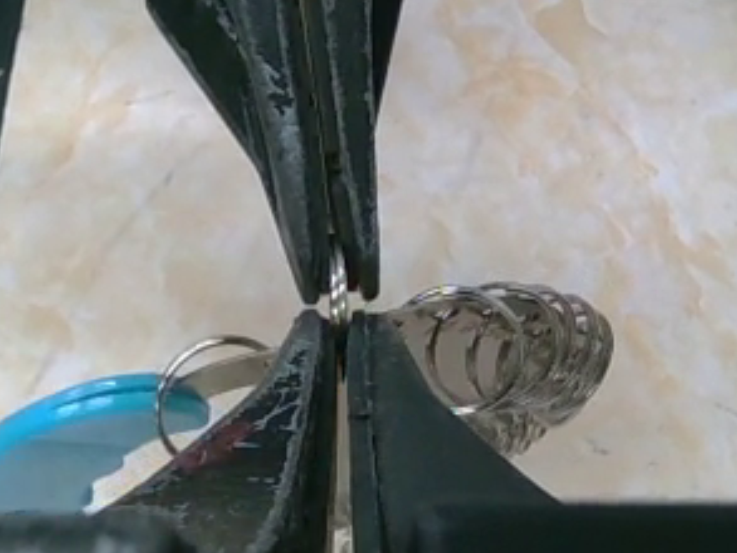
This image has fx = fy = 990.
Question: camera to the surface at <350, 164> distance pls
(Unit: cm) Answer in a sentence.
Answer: The estimated depth of the surface at <350, 164> from the camera is 14.2cm.

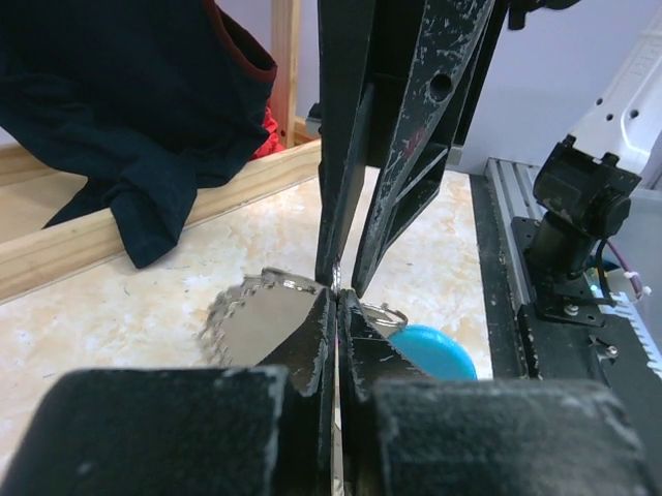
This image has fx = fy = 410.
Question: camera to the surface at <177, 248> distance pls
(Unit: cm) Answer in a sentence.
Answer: The estimated depth of the surface at <177, 248> from the camera is 45.9cm.

